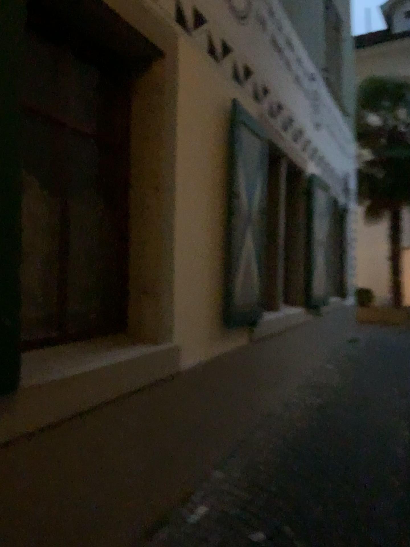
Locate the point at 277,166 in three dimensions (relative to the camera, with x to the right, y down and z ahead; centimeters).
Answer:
(69, -95, 436)

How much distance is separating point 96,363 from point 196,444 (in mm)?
1123

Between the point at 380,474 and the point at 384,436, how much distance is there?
711mm

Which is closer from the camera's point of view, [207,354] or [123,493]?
[123,493]

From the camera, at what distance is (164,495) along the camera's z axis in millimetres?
2385

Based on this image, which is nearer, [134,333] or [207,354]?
[134,333]

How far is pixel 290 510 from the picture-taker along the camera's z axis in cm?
250

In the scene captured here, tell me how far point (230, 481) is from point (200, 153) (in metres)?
1.97

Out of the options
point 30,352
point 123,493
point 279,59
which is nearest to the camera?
point 30,352

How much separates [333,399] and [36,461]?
11.3 feet

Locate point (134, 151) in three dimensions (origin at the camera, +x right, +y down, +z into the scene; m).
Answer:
(-0.37, -0.61, 2.44)

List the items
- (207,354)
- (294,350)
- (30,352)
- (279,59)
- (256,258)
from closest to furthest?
(30,352) → (207,354) → (256,258) → (279,59) → (294,350)

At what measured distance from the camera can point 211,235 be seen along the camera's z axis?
295 centimetres

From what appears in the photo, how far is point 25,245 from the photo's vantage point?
1.82 m

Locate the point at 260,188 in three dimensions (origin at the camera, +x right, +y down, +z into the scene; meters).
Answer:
(0.44, -0.62, 3.60)

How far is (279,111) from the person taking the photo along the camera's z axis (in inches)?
166

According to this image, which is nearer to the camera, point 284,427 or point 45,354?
point 45,354

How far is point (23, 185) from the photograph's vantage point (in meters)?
1.77

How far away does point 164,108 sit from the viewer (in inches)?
96.1

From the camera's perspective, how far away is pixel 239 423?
11.0 ft

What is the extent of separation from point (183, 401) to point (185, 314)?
1.61ft

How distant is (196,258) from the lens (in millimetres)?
2768

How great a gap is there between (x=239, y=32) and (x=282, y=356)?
2773mm
